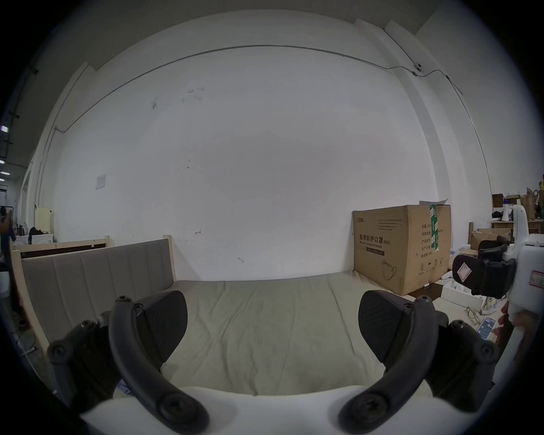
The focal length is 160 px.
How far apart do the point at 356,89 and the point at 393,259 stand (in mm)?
1821

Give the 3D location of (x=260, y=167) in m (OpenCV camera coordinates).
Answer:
(-0.094, -0.399, 1.222)

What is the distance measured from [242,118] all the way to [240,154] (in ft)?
1.183

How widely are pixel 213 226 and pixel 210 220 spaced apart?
4.7cm

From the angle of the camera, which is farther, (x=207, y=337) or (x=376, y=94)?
(x=376, y=94)

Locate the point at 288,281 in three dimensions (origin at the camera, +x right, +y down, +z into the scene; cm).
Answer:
(11.8, 46.6, 113.0)

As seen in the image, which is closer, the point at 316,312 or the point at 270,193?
the point at 316,312

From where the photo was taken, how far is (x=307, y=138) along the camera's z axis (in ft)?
4.096

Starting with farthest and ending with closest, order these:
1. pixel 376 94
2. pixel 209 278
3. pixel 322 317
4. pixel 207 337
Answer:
pixel 376 94
pixel 209 278
pixel 322 317
pixel 207 337

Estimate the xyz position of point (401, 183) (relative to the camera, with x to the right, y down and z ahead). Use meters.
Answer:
(1.327, -0.360, 1.288)

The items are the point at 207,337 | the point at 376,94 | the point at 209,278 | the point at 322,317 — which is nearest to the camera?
the point at 207,337

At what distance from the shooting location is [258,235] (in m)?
1.207

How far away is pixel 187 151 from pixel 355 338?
164.0 cm

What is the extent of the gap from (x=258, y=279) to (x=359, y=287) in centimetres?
73.8

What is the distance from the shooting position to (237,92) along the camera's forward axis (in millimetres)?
1233

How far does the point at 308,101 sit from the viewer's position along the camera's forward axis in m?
1.263

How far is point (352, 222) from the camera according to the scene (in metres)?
1.248

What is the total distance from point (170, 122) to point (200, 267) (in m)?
1.407

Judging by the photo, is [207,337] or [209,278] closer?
[207,337]

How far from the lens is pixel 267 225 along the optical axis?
47.75 inches

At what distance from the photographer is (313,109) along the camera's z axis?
4.140 feet

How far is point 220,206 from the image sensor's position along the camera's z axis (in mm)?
1198

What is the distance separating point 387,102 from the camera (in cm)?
131.5
